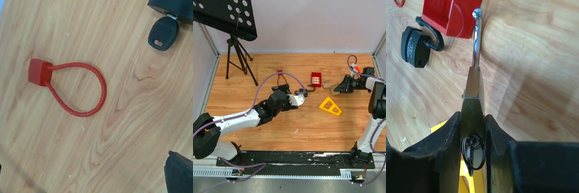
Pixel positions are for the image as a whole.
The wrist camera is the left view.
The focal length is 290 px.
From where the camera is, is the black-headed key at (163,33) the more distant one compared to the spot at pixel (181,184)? Yes
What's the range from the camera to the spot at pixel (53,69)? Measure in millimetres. Approx. 377 mm
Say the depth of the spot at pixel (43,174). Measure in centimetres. Approx. 39.4 cm
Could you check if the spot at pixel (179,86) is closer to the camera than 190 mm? No
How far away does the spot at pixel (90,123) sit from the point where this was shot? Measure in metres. Approx. 0.337 m
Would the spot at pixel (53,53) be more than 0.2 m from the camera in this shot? Yes
